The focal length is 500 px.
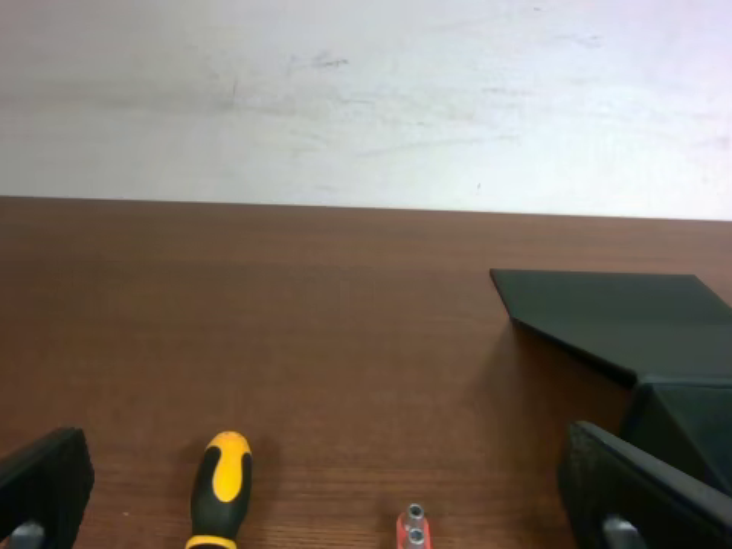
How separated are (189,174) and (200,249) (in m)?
0.138

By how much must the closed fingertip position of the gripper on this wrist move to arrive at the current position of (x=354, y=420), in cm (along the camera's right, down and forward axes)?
(0.0, 6.2, 23.1)

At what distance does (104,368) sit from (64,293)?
0.124 metres

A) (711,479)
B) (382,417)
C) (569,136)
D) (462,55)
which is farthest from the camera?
(569,136)

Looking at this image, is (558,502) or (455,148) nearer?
(558,502)

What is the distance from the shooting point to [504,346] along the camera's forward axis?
40.3 centimetres

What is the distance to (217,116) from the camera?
56.7cm

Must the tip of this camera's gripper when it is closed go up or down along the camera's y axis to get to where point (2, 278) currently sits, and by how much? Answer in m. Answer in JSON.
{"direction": "up", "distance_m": 0.030}

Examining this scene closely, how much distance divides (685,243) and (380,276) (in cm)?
36.4

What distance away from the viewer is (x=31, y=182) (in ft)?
1.967

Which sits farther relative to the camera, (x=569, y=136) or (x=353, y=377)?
(x=569, y=136)

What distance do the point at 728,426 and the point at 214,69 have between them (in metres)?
0.545

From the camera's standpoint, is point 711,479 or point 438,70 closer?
point 711,479

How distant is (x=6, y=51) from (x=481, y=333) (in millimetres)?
595

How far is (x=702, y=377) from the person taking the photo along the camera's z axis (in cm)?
26.0

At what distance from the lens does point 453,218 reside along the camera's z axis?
2.014 feet

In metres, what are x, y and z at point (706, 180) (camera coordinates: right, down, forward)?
(0.409, -0.113, 0.624)

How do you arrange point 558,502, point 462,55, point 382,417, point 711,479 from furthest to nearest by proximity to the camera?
point 462,55, point 382,417, point 558,502, point 711,479

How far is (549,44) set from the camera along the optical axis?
542 millimetres

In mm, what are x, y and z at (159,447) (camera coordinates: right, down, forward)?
(-127, 106, 294)

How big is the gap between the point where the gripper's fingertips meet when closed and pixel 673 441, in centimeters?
20.8

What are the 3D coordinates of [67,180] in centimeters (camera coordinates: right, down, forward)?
(-37.9, -11.9, 59.9)

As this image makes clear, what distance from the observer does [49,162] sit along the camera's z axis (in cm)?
58.8

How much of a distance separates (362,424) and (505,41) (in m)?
0.435

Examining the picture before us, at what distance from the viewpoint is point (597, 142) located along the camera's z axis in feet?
1.956

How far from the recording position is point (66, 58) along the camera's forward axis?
1.742 feet

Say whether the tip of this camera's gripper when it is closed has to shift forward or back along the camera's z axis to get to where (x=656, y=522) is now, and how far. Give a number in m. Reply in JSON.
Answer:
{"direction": "back", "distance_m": 0.023}
